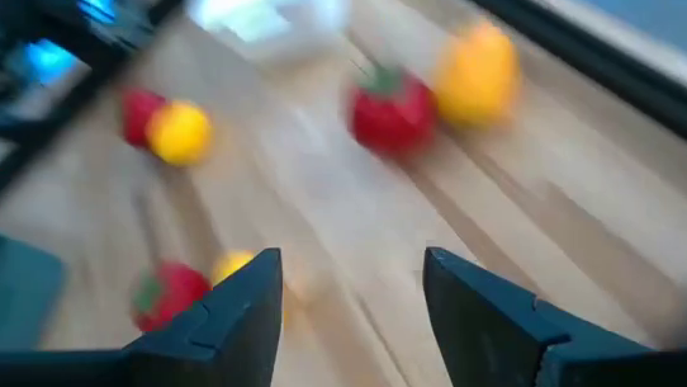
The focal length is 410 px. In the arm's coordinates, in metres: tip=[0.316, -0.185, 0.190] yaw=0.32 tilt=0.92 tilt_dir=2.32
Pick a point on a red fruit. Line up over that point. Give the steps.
Red fruit: pixel (392, 124)
Spot straight below the gripper: (482, 340)
Offset right in the image ≈ -0.029 m
Offset up in the image ≈ 0.141 m
Image right, in the arm's axes = (cos(yaw), sin(yaw)) = (cos(0.32), sin(0.32)) = (0.949, 0.315)
Image up, in the arm's axes = (-sin(yaw), cos(yaw)) = (-0.315, 0.949)
Move = offset right * image right + offset up * image up = -0.029 * (0.949, 0.315) + 0.141 * (-0.315, 0.949) = (-0.072, 0.125) m
New position = tip + move = (0.316, -0.185) + (-0.072, 0.125) = (0.244, -0.060) m
Distance to move = sqrt((-0.072)^2 + 0.125^2) = 0.144 m
Lined up before moving (within 0.02 m)? 0.144 >= 0.02, so no
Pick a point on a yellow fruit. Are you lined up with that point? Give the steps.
Yellow fruit: pixel (180, 130)
Spot straight below the gripper: (482, 340)
Offset right in the image ≈ -0.263 m
Offset up in the image ≈ 0.220 m
Image right, in the arm's axes = (cos(yaw), sin(yaw)) = (cos(0.32), sin(0.32)) = (0.949, 0.315)
Image up, in the arm's axes = (-sin(yaw), cos(yaw)) = (-0.315, 0.949)
Move = offset right * image right + offset up * image up = -0.263 * (0.949, 0.315) + 0.220 * (-0.315, 0.949) = (-0.319, 0.126) m
New position = tip + move = (0.316, -0.185) + (-0.319, 0.126) = (-0.003, -0.059) m
Distance to move = sqrt((-0.319)^2 + 0.126^2) = 0.343 m
Lined up (within 0.02 m)? 0.343 >= 0.02, so no
